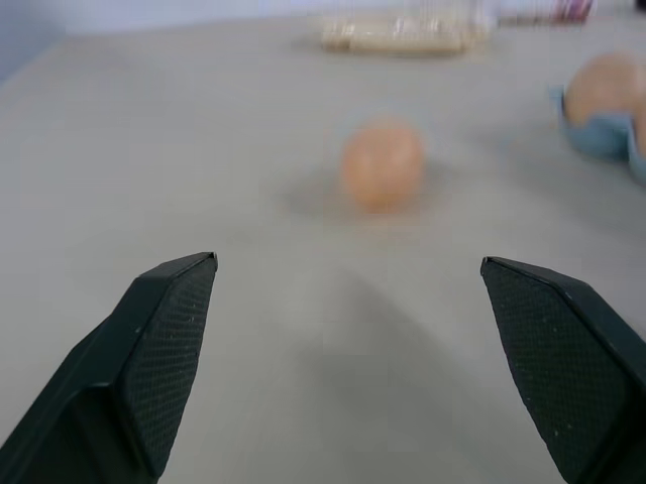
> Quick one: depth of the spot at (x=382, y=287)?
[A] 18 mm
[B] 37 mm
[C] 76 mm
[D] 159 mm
[D]
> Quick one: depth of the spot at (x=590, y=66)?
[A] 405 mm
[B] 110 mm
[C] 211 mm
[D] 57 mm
[C]
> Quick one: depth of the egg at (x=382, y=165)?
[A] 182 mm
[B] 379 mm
[A]
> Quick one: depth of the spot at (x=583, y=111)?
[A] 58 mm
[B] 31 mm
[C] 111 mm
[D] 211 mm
[D]
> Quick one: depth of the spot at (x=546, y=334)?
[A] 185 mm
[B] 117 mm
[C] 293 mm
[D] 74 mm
[D]
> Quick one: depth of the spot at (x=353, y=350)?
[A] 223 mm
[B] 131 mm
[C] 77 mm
[B]
